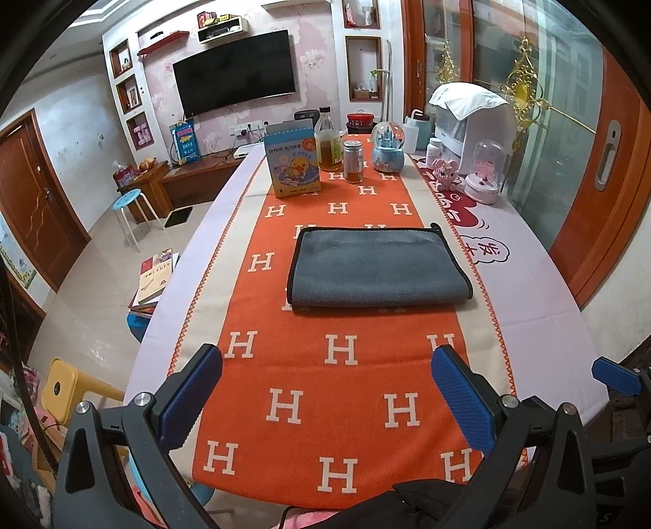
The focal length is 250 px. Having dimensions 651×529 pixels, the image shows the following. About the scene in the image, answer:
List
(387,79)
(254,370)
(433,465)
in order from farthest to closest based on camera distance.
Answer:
1. (387,79)
2. (254,370)
3. (433,465)

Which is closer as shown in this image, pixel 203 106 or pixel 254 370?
pixel 254 370

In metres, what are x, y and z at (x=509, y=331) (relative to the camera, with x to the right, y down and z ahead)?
(0.309, 0.093, 0.326)

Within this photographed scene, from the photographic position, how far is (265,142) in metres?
0.521

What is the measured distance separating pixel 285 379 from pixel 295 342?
0.059m

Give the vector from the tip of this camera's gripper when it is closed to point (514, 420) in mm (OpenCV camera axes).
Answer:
(61, 11, -79)

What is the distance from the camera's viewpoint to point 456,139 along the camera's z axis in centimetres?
62.4

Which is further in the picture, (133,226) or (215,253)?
(133,226)

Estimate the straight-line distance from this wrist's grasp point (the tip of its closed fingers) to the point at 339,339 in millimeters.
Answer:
234

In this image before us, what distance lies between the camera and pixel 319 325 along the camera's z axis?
374 millimetres

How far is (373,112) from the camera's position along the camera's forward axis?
1.847m

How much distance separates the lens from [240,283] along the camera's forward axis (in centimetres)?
44.6

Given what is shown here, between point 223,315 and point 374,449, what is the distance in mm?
311

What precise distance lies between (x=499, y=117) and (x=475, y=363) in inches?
26.49

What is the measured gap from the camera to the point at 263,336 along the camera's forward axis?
0.368 m

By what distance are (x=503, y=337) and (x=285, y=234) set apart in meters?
0.469

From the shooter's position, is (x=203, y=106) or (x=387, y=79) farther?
(x=203, y=106)

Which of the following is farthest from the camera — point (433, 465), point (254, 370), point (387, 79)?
point (387, 79)

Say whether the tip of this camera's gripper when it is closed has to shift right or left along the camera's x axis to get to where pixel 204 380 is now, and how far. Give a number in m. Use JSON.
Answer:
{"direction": "left", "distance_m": 0.050}

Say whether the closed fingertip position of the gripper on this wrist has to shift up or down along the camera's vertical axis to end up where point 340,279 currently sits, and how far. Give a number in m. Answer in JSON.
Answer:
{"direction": "up", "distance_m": 0.029}

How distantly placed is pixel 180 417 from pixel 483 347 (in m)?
0.391

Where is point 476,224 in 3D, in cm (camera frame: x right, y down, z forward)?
(36.9, -12.3, 51.6)

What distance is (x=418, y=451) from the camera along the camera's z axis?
0.236 m

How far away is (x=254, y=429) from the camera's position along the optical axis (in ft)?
0.895

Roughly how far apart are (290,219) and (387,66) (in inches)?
77.57

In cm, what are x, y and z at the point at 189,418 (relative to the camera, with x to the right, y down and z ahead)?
(-5.1, 5.4, 7.3)

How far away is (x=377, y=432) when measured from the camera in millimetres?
261
